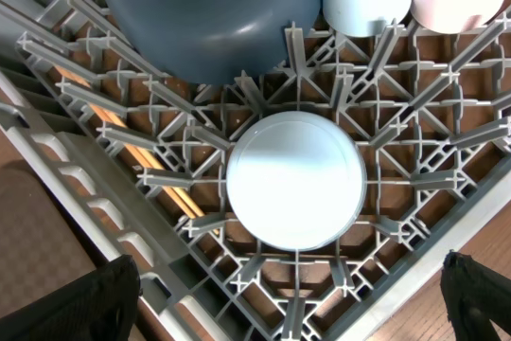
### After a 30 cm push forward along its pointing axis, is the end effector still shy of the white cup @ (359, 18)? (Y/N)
N

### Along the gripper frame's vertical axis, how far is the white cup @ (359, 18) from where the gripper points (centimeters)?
Up by 7.9 cm

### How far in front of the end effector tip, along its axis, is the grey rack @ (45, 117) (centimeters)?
Approximately 21.2 cm

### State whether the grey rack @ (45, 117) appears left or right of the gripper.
Left

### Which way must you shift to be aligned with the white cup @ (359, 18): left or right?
Right

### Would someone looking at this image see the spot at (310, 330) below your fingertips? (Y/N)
Y

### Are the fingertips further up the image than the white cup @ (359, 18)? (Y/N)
N

